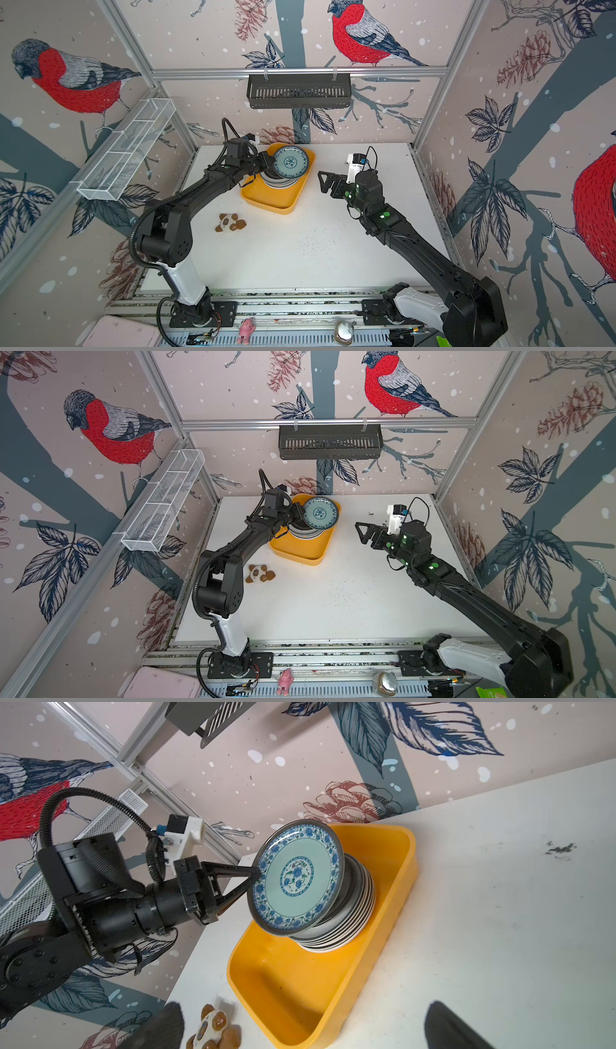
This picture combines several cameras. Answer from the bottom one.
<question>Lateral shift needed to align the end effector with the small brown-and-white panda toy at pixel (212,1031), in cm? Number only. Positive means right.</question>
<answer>-16.1</answer>
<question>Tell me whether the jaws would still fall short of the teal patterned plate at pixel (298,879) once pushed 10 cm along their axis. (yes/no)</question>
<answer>yes</answer>
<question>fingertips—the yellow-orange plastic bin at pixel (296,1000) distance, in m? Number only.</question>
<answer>0.350</answer>
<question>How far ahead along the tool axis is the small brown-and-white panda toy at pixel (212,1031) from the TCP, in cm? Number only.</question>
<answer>21.4</answer>
